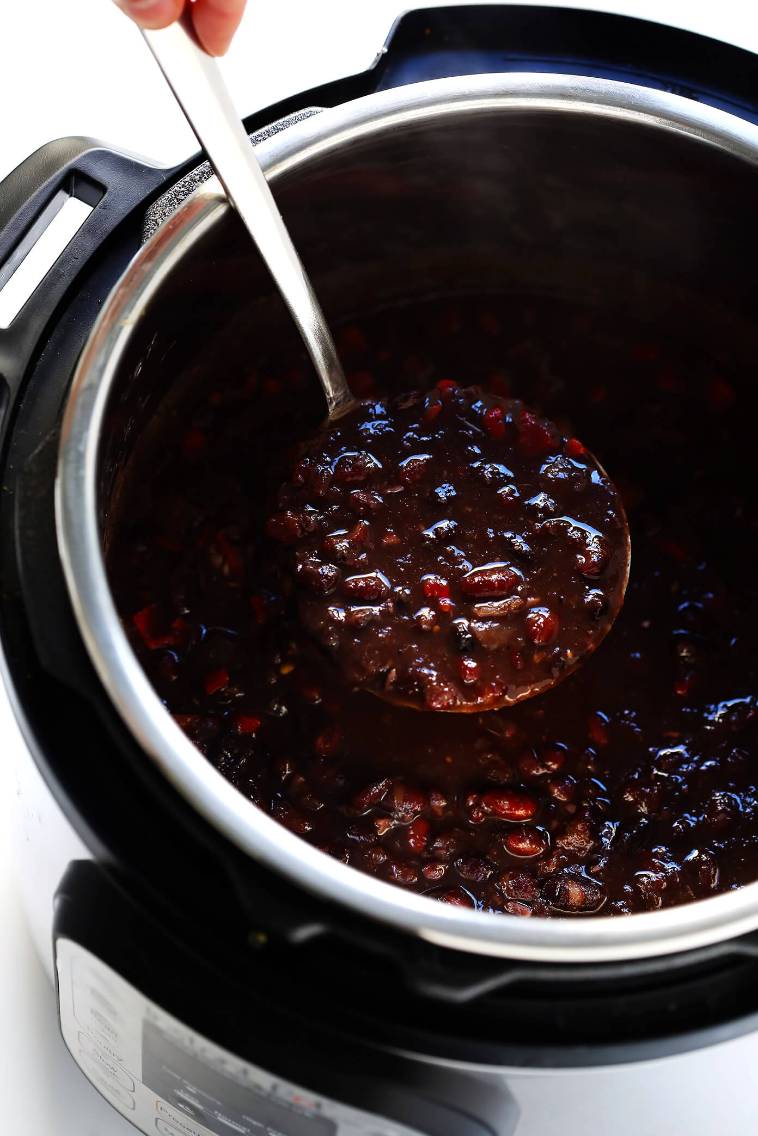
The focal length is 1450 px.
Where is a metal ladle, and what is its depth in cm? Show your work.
Pixel: (262, 214)
Edge pixels: (159, 32), (523, 696)
Apparent span = √((523 - 159)² + (696 - 32)²) = 757 px
Physical span ≈ 20.5 cm
Depth = focal length × physical span / apparent span = 1450 × 20.5 / 757 = 39.3 cm
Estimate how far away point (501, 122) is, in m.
0.43
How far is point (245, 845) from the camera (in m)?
0.33
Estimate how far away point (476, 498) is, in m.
0.47
